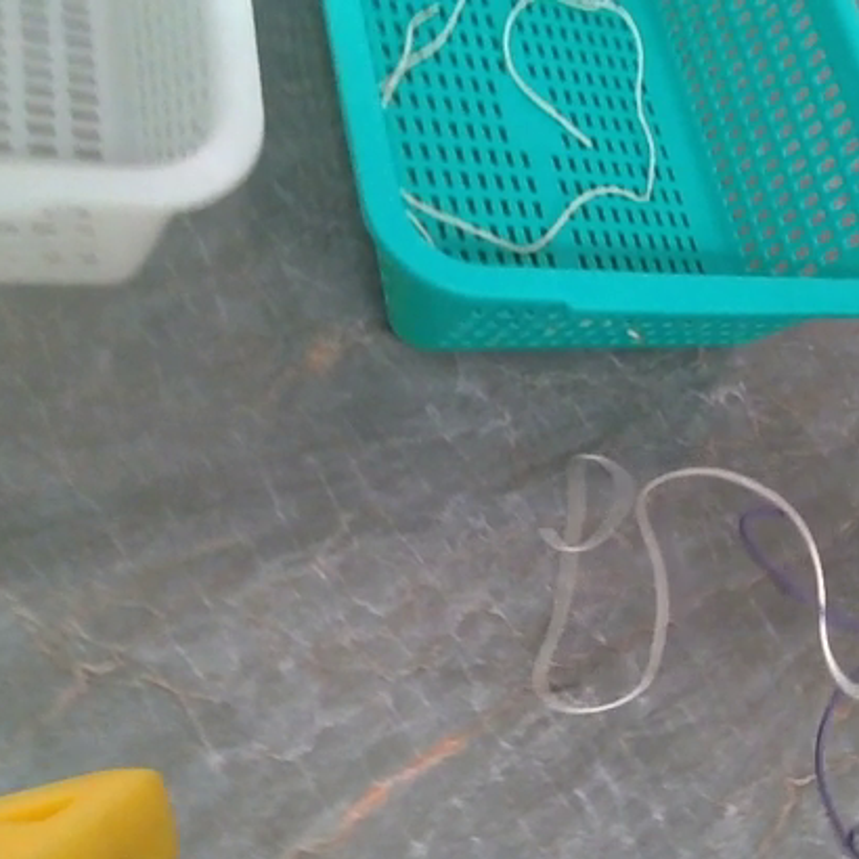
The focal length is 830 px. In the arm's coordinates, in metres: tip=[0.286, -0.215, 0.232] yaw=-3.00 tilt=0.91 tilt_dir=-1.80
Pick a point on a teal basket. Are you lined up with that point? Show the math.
Teal basket: at (790, 214)
Where the gripper would land if lowered vertically: (275, 823)
Error right in the picture ≈ 0.217 m
Error up in the picture ≈ 0.286 m
Picture right, in the arm's axes = (cos(yaw), sin(yaw)) = (cos(-3.00), sin(-3.00)) = (-0.990, -0.141)
Picture up, in the arm's axes = (-sin(yaw), cos(yaw)) = (0.141, -0.990)
Move = error right * picture right + error up * picture up = 0.217 * (-0.990, -0.141) + 0.286 * (0.141, -0.990) = (-0.175, -0.314) m
Goal = tip + move = (0.286, -0.215) + (-0.175, -0.314) = (0.111, -0.529) m
Distance to move = sqrt((-0.175)^2 + (-0.314)^2) = 0.359 m
Lined up (within 0.02 m)? 0.359 >= 0.02, so no
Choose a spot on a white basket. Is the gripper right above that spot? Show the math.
White basket: at (40, 135)
Where the gripper would land if lowered vertically: (275, 823)
Error right in the picture ≈ -0.118 m
Error up in the picture ≈ 0.255 m
Picture right, in the arm's axes = (cos(yaw), sin(yaw)) = (cos(-3.00), sin(-3.00)) = (-0.990, -0.141)
Picture up, in the arm's axes = (-sin(yaw), cos(yaw)) = (0.141, -0.990)
Move = error right * picture right + error up * picture up = -0.118 * (-0.990, -0.141) + 0.255 * (0.141, -0.990) = (0.153, -0.236) m
Goal = tip + move = (0.286, -0.215) + (0.153, -0.236) = (0.439, -0.451) m
Distance to move = sqrt(0.153^2 + (-0.236)^2) = 0.281 m
Lined up (within 0.02 m)? 0.281 >= 0.02, so no
